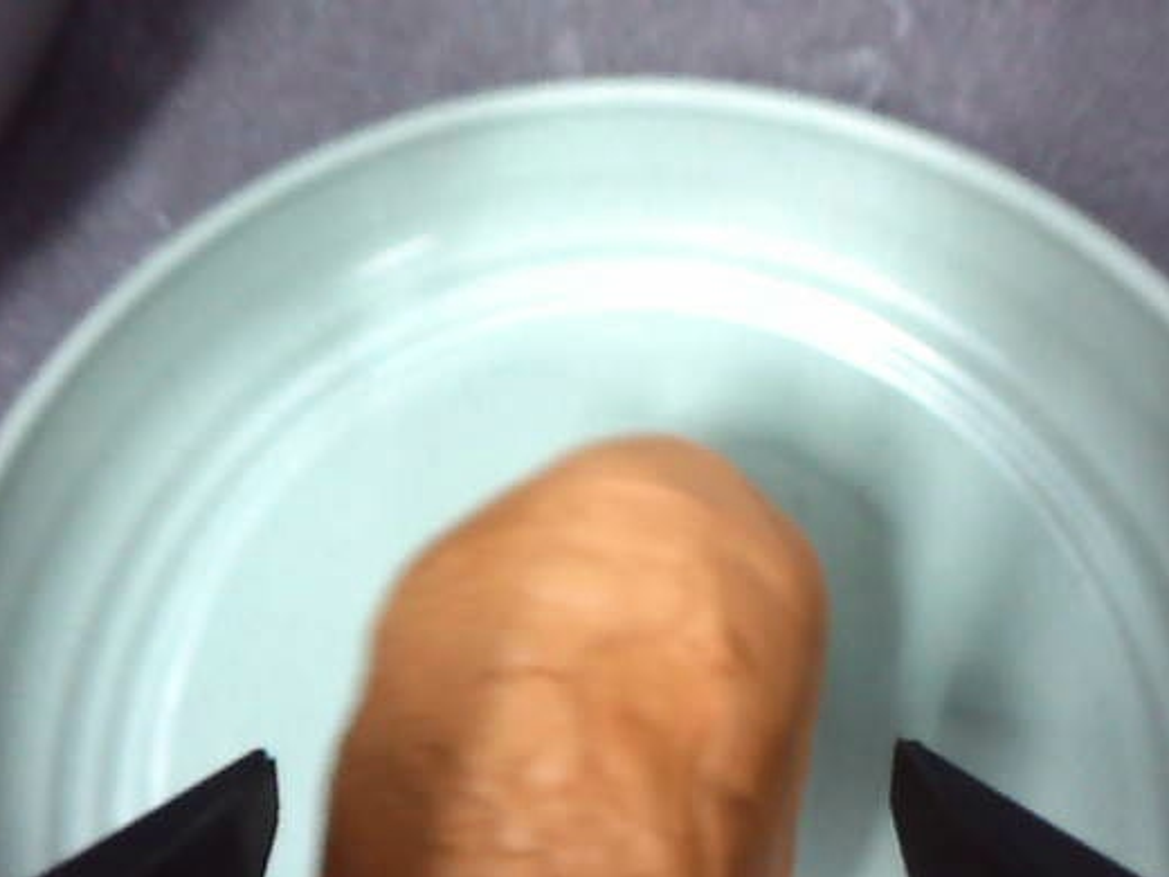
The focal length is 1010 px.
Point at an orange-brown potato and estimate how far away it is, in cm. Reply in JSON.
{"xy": [578, 740], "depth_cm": 9.8}
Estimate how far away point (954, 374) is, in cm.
14.3
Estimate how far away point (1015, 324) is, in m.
0.135
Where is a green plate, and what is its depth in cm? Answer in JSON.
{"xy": [1023, 450], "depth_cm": 14.1}
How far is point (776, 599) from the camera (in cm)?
10.6
